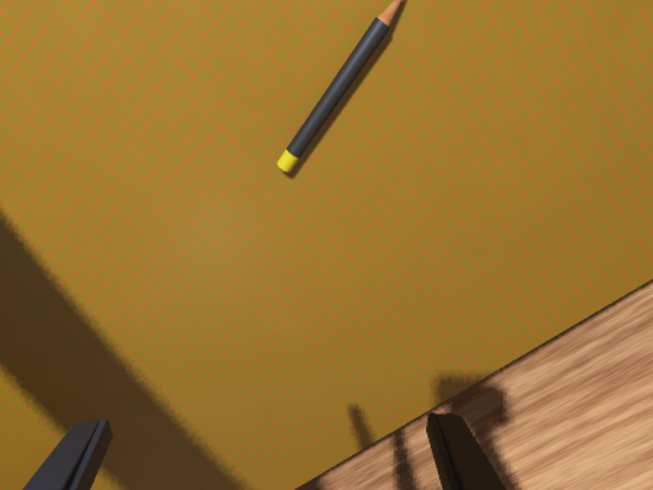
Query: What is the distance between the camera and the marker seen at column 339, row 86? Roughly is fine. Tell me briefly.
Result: Around 11 inches.
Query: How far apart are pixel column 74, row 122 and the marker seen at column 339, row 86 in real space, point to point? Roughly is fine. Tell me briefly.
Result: About 7 inches, straight-line.
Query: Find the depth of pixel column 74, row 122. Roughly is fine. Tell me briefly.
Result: Estimated at 12 inches.
